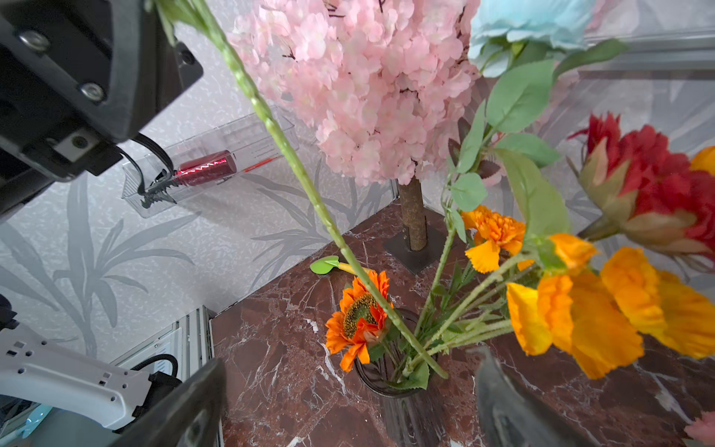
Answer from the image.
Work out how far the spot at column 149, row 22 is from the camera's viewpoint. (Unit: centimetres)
9.5

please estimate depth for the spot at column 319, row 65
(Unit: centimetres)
29.8

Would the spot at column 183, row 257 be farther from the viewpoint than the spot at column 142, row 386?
yep

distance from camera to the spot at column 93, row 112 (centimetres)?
12.0

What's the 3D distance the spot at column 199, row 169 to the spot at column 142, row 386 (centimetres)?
37.2

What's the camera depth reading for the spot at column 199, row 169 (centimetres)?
52.3

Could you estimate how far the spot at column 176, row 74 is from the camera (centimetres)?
13.1

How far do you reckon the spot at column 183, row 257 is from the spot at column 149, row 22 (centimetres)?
69.9

